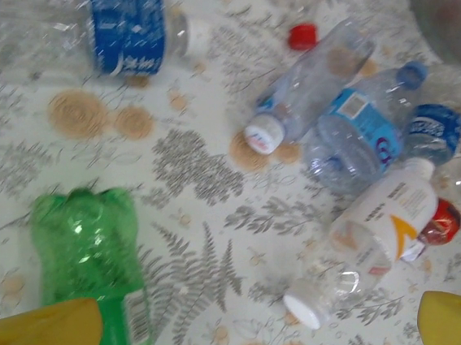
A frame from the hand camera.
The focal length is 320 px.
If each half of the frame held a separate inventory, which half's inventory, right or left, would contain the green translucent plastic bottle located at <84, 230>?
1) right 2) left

2)

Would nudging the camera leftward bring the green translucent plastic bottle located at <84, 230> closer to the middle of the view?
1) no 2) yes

2)

